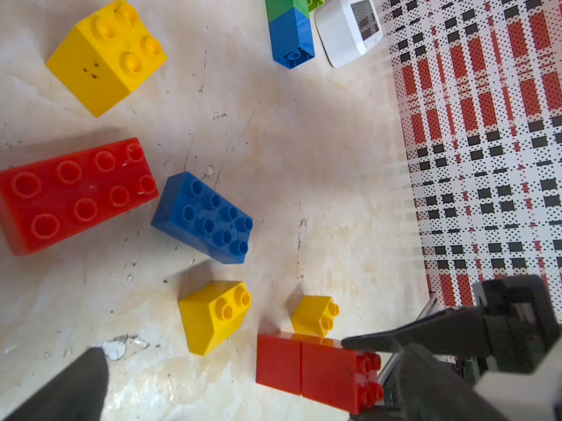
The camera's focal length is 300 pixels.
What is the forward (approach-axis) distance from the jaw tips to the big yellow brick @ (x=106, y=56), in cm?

That'd be 7.9 centimetres.

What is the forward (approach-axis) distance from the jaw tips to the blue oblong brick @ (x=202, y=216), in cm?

That'd be 9.5 centimetres.

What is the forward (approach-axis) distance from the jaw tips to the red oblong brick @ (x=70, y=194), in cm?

That'd be 5.3 centimetres.

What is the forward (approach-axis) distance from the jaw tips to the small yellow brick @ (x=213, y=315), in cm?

That'd be 5.7 centimetres.

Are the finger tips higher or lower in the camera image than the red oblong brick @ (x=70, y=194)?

In the camera image, the finger tips appear lower than the red oblong brick @ (x=70, y=194).

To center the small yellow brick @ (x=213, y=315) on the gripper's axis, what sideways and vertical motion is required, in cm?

You'd move 2.1 centimetres to the left and 4.3 centimetres down.

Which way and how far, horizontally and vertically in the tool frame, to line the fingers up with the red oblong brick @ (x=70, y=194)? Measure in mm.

To line the gripper up with the red oblong brick @ (x=70, y=194) in its own frame, it should move 78 millimetres to the left and 29 millimetres up.

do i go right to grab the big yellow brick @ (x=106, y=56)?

nope

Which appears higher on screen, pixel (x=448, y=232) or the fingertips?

Pixel (x=448, y=232) is higher in the 2D image.

